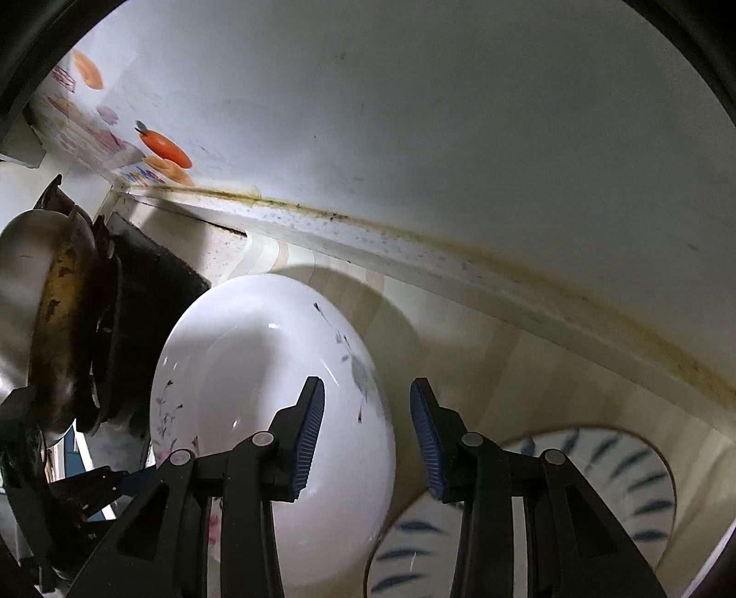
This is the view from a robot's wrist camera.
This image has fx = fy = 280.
estimated depth of the surface at (251, 201) ... 18.5 cm
the surface at (263, 365) distance from viewpoint ... 18.4 cm
the surface at (457, 138) distance from lens ... 6.3 cm
the surface at (203, 380) compared to the surface at (185, 131), nearer ... The surface at (185, 131)
the surface at (391, 549) or the surface at (254, 390) in front ... The surface at (391, 549)
estimated 3D distance, the surface at (251, 201) to the surface at (185, 131) ... 7.7 cm
true distance the surface at (457, 138) to the surface at (391, 549) ... 19.1 cm
